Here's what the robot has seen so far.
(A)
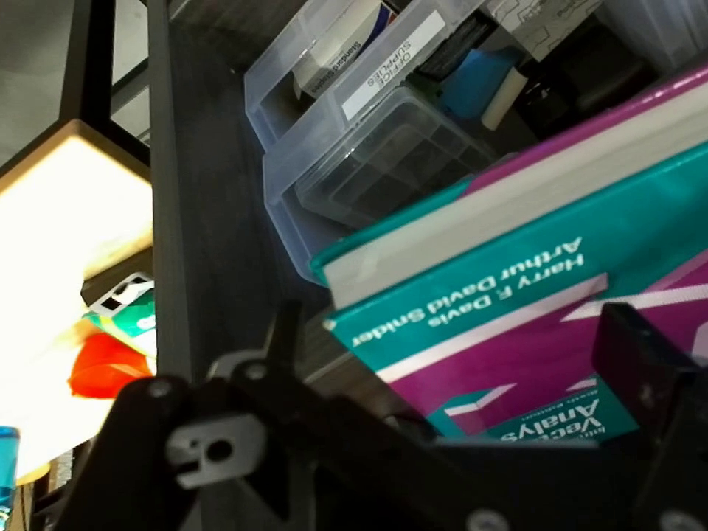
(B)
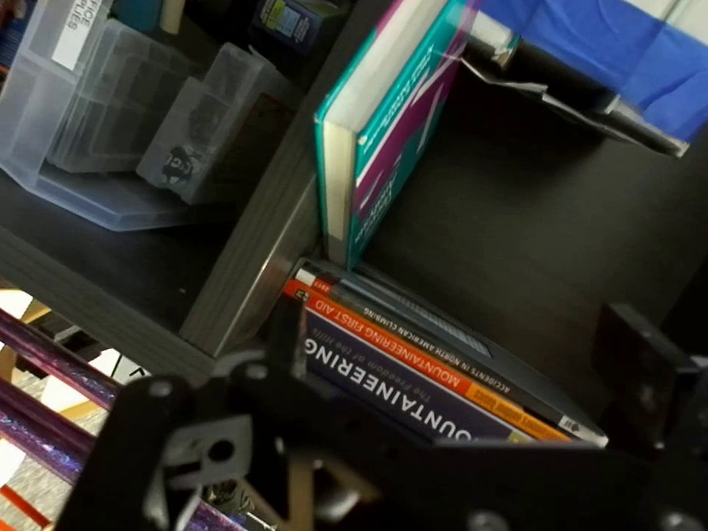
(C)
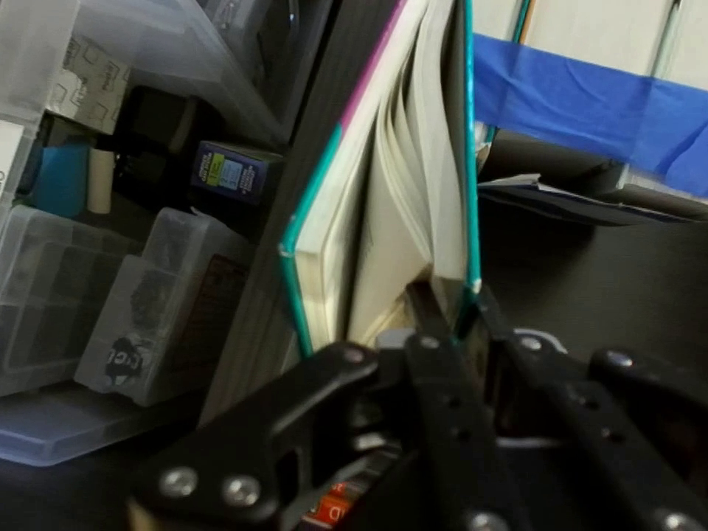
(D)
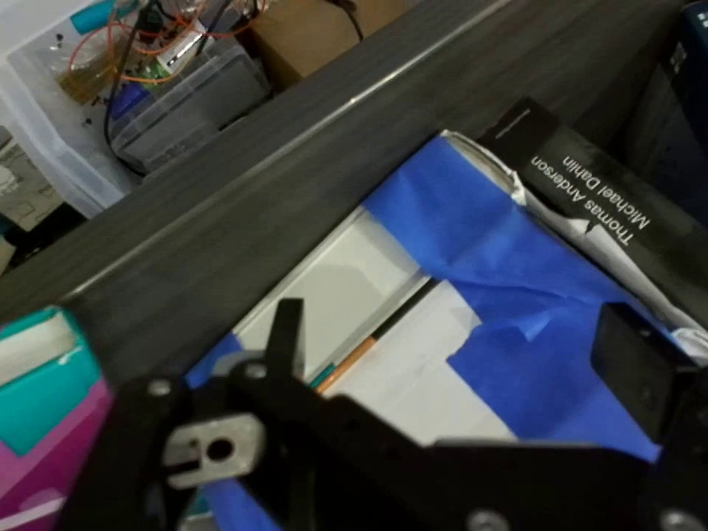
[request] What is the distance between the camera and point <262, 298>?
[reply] Approx. 25.8 centimetres
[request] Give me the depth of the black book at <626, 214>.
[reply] Approx. 23.4 centimetres
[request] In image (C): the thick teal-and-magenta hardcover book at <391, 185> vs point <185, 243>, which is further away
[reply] Point <185, 243>
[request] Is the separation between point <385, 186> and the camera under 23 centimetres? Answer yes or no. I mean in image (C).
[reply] Yes
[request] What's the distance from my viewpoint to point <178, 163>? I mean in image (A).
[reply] Approx. 34.3 centimetres
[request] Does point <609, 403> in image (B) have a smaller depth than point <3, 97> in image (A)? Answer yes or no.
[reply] Yes
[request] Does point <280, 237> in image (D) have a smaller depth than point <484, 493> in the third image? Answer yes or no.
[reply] No
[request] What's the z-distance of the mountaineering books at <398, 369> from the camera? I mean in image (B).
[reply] Approx. 33.8 centimetres
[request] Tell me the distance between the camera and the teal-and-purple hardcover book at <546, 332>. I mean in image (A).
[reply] Approx. 18.1 centimetres
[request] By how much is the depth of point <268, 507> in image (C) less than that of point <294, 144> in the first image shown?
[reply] 32.1 centimetres
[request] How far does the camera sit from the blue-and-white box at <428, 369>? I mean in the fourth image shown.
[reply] Approx. 22.1 centimetres
